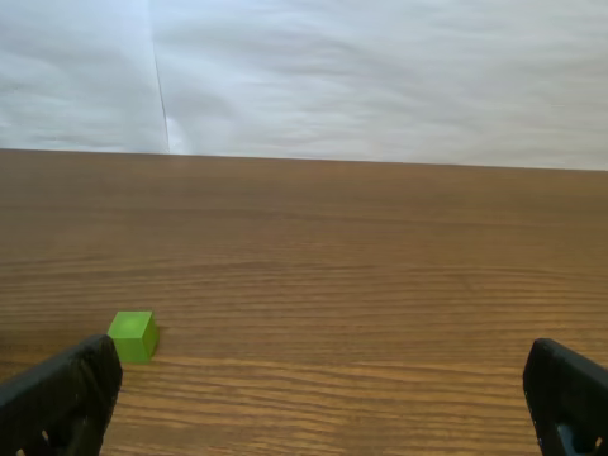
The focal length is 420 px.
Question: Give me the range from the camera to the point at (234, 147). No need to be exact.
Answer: 63 centimeters

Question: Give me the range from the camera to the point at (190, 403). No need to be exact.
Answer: 28 centimeters

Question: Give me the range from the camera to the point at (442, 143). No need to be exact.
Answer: 61 centimeters

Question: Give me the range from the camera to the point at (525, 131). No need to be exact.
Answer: 59 centimeters

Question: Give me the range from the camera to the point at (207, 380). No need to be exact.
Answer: 29 centimeters

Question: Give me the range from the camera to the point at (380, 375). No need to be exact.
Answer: 30 centimeters

